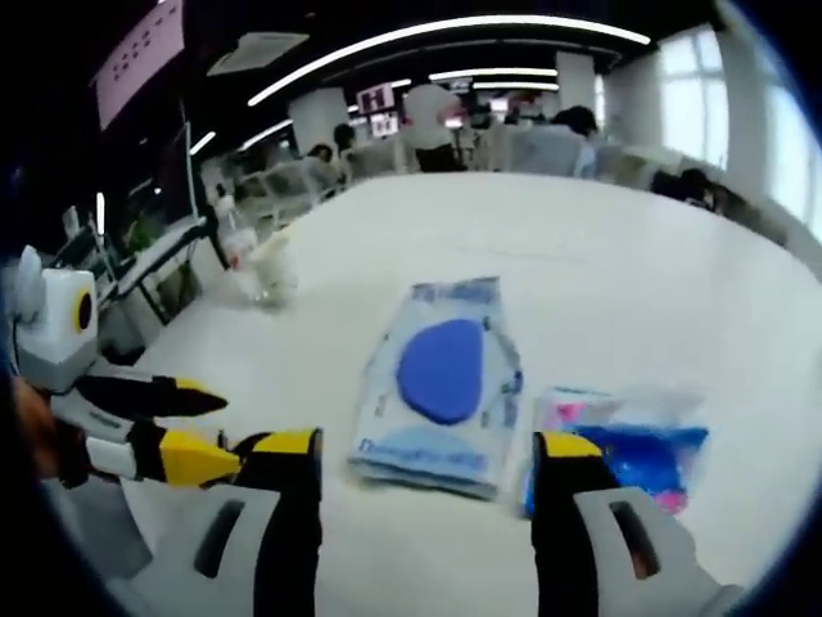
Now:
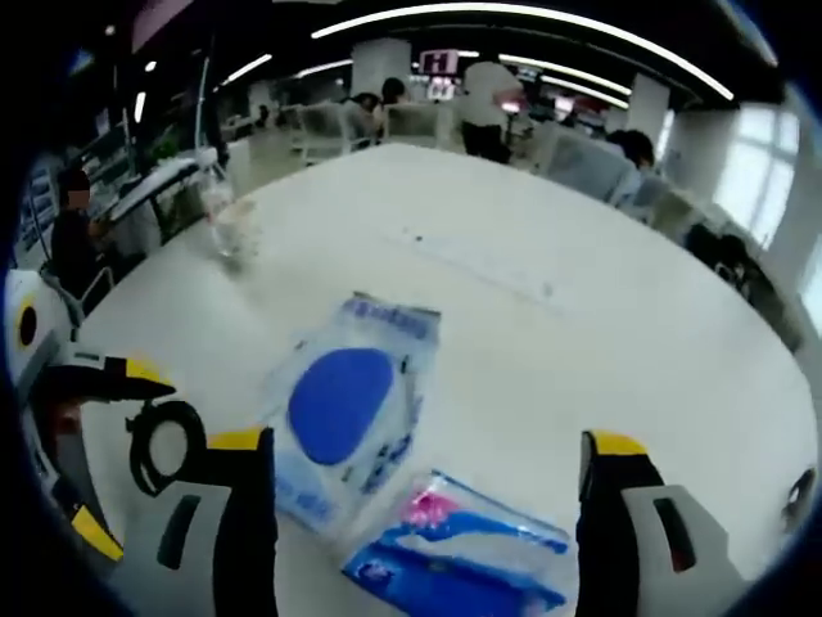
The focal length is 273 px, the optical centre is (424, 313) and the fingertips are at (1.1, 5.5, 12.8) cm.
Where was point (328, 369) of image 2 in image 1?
[423, 345]
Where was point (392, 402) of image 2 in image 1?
[491, 352]
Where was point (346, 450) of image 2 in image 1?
[473, 401]
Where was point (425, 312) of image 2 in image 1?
[485, 280]
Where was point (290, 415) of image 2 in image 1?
[404, 392]
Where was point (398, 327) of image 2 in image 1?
[466, 299]
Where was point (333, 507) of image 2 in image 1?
[484, 452]
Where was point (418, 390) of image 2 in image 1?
[507, 337]
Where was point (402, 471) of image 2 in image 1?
[526, 399]
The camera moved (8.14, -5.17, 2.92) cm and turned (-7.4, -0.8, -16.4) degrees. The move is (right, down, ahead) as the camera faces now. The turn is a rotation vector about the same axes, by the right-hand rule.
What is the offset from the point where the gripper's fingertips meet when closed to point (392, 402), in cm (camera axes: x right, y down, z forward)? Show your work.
Match in image 1: (491, 352)
Lens distortion: small
Corrected for the turn = (491, 352) rotated by (7.4, 0.8, 16.4) degrees = (485, 335)
Parallax in x = 485 − 392 = 93 px
Pixels from centre = 485 − 424 = 61 px
Depth = (focal length × move right − pixels from centre × move ahead) / parallax = (273 × 8.14 − 61 × 2.92) / 93 = (2222.22 − 178.12) / 93 = 2044.1 / 93 = 22.0 cm
Right of the camera ≈ -2.7 cm
Down from the camera ≈ 7.5 cm
Offset = (right, down, depth) − fingertips = (-2.7, 7.5, 22.0) − (1.1, 5.5, 12.8) = (-3.8, 2.0, 9.2) cm
Between the fingers? no
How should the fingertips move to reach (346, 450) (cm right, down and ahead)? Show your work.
Match in image 1: (473, 401)
Lens distortion: too large to triangulate
Depth by eye ≈ 17.6 cm
Right of the camera ≈ -5.7 cm
Down from the camera ≈ 10.1 cm
Offset = (right, down, depth) − fingertips = (-5.7, 10.1, 17.6) − (1.1, 5.5, 12.8) = (-6.8, 4.6, 4.8) cm
Between the fingers? no
